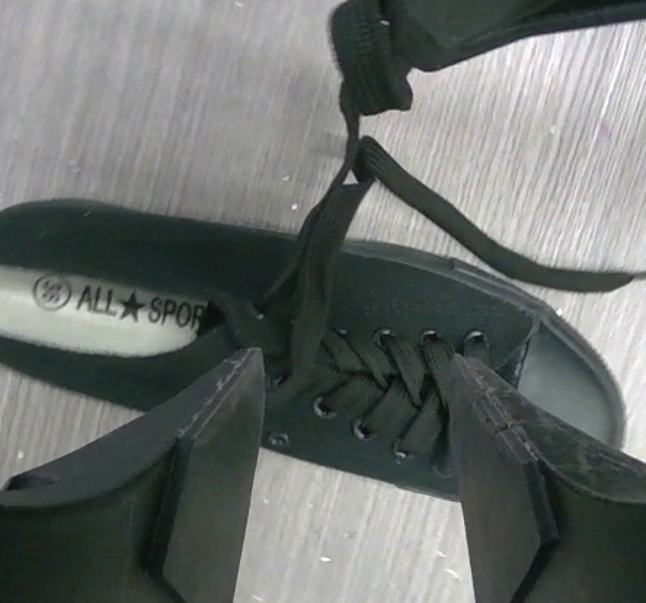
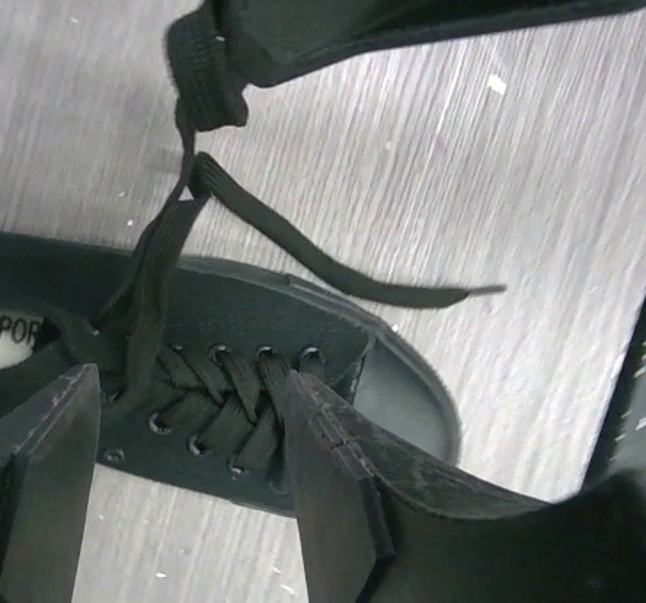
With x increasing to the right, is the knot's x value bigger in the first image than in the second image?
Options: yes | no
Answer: yes
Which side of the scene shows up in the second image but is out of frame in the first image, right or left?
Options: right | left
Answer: right
